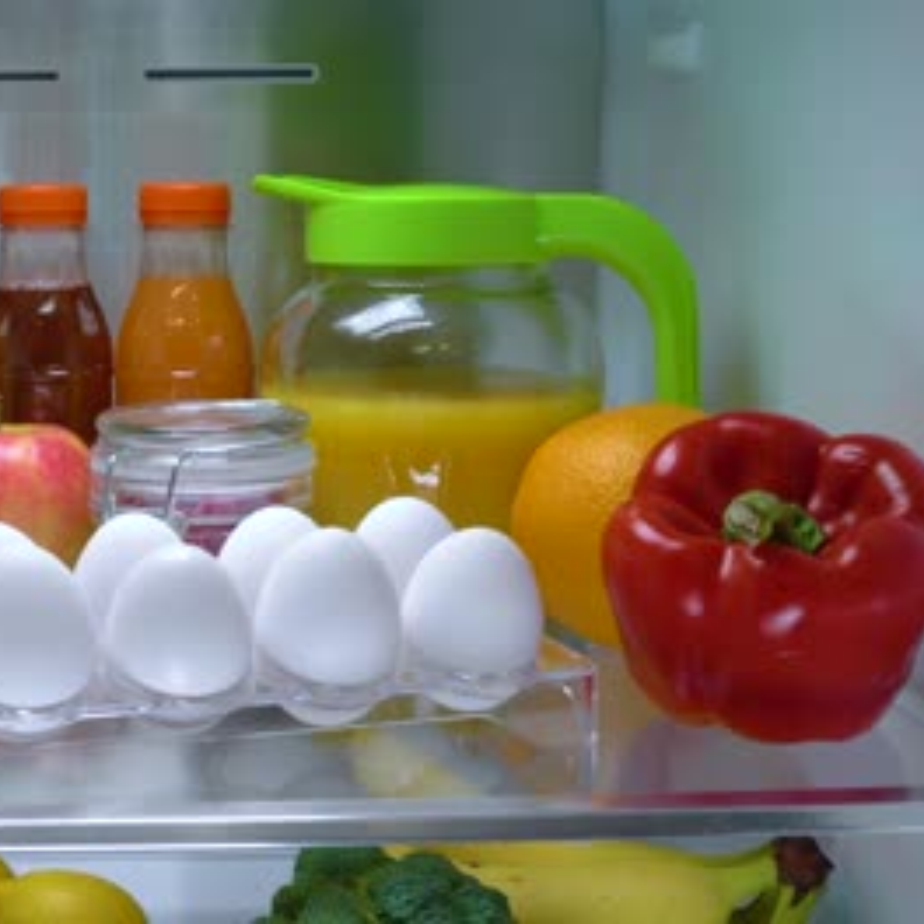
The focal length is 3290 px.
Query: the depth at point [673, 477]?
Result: About 40.0 inches.
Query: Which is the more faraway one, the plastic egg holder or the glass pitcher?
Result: The glass pitcher.
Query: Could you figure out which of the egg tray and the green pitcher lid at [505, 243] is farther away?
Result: The green pitcher lid.
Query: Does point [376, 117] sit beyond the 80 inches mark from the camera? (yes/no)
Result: No.
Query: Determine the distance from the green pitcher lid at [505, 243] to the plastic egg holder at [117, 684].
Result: About 9.8 inches.
